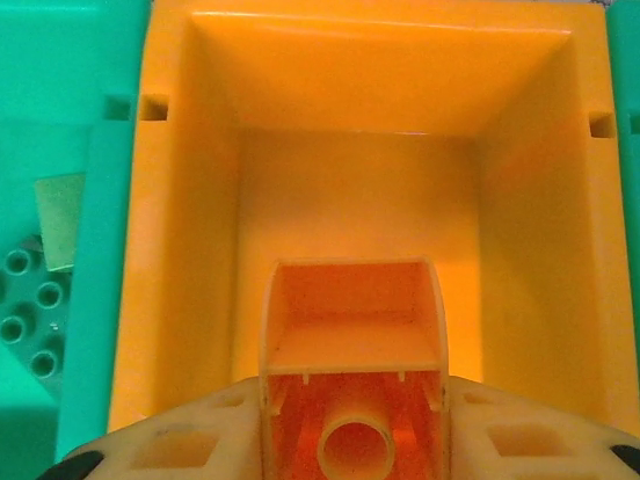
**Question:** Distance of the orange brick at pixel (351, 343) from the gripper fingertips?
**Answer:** It measures 14 millimetres.

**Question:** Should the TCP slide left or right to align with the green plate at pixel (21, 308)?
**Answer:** For the green plate at pixel (21, 308), it's left.

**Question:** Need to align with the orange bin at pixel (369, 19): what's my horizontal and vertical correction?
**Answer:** Shift 5 millimetres right and 71 millimetres up.

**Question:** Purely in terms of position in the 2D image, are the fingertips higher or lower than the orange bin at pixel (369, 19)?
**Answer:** The fingertips are lower in the 2D image.

